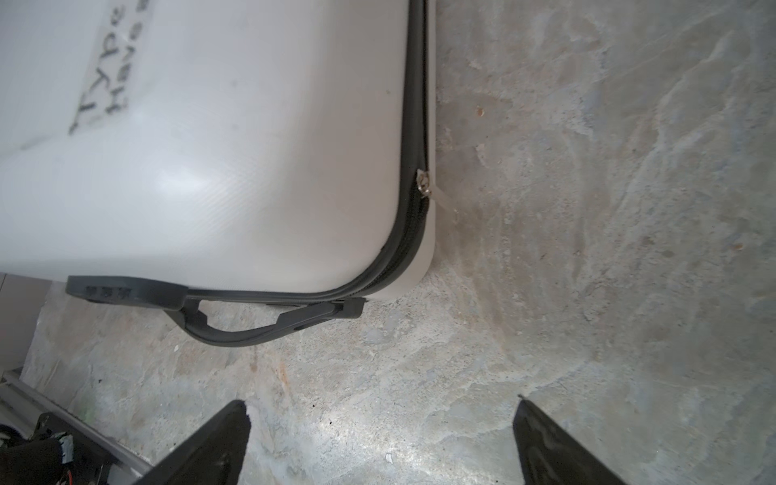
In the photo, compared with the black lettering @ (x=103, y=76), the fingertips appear lower.
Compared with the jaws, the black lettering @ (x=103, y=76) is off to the left.
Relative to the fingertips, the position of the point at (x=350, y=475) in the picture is lower.
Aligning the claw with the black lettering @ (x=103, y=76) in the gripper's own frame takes 8 centimeters to the left and 10 centimeters up.
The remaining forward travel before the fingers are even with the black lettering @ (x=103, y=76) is 4 centimeters.
